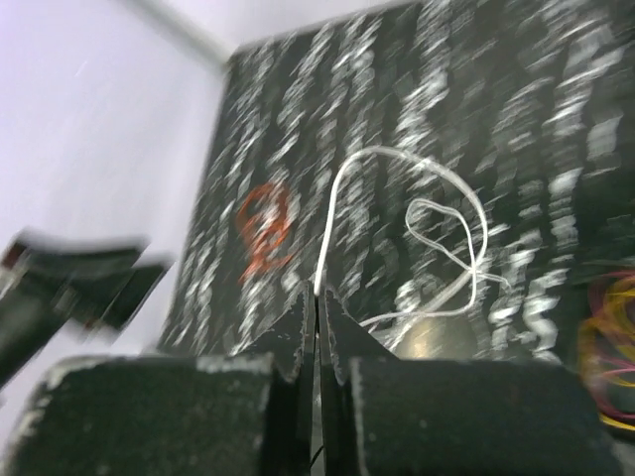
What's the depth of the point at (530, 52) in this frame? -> around 545 millimetres
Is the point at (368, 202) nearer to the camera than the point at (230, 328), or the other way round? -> the point at (368, 202)
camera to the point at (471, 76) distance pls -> around 586 millimetres
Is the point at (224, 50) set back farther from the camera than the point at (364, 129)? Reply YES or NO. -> YES
